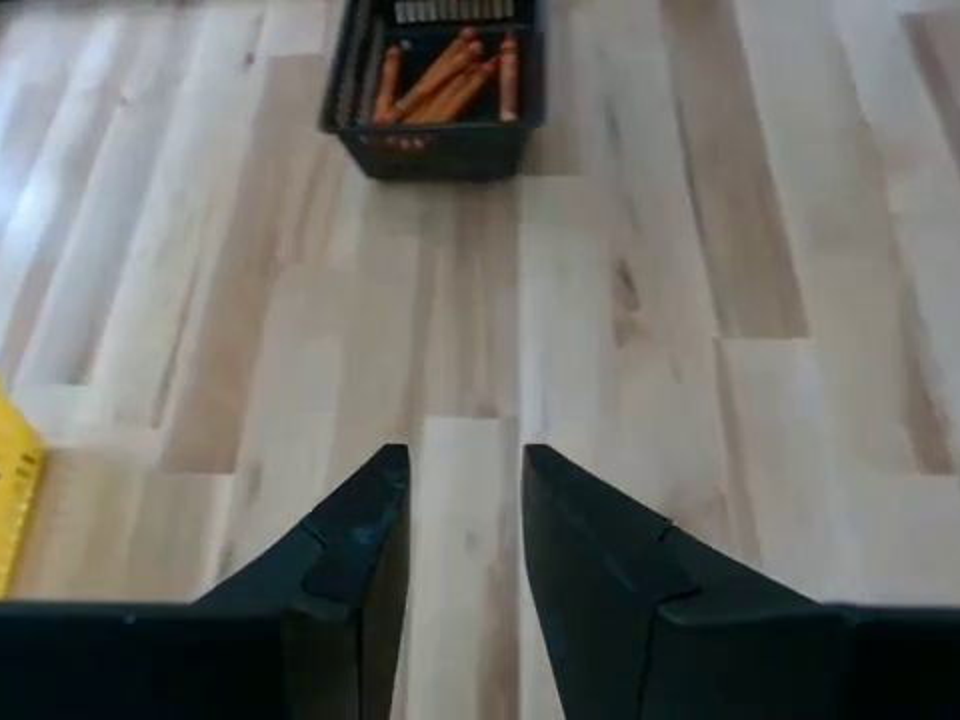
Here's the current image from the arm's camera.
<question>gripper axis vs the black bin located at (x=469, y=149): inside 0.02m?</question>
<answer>no</answer>
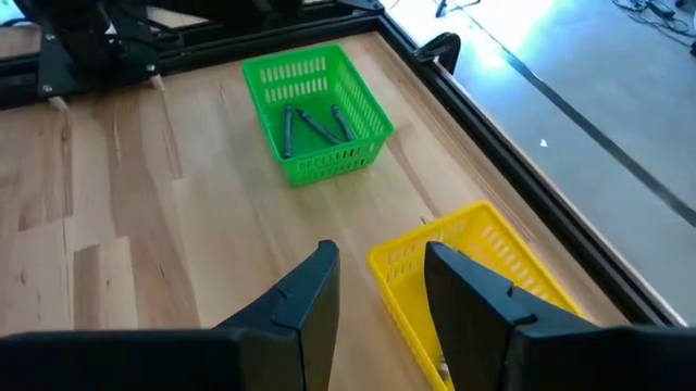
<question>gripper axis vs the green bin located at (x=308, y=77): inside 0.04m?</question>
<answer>no</answer>
